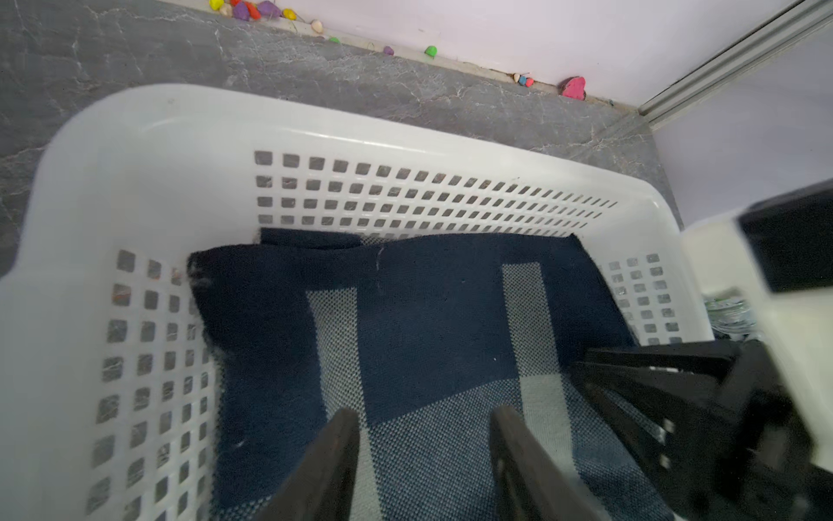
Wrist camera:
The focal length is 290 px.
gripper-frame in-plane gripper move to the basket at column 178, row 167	3.5 inches to the left, 2.6 inches up
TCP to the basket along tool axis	1.9 inches
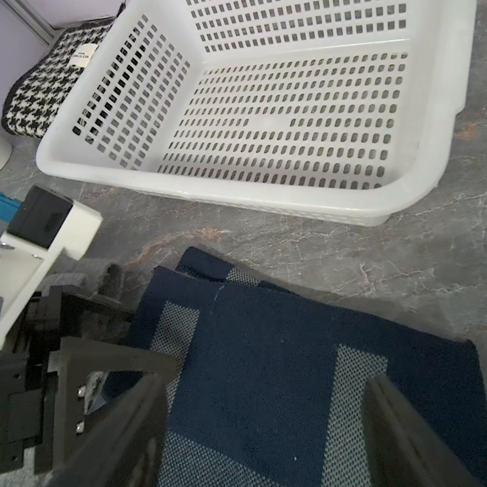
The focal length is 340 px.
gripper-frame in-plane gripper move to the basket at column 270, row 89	0.4 inches to the right, 1.2 inches up
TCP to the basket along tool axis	13.0 inches
